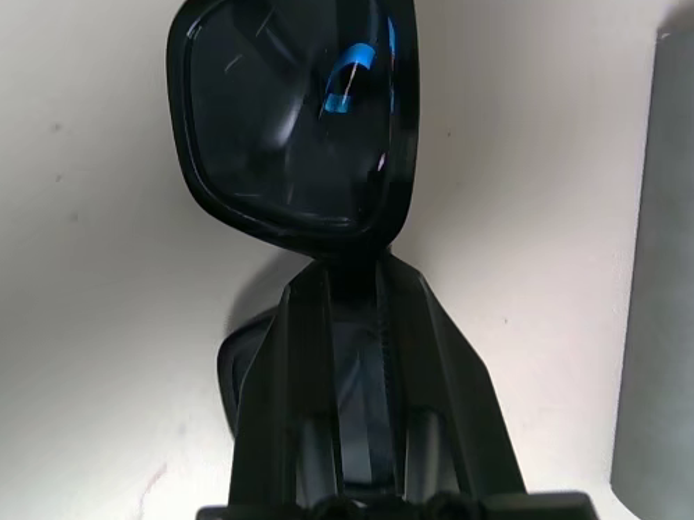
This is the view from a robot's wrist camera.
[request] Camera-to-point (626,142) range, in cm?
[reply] 16.2 centimetres.
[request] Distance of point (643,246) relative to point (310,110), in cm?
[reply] 11.6 centimetres.
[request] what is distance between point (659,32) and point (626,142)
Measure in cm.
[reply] 3.2 centimetres.
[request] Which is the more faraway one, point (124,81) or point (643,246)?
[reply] Point (643,246).
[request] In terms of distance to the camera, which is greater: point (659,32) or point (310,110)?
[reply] Point (659,32).
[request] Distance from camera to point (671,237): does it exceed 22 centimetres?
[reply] No.
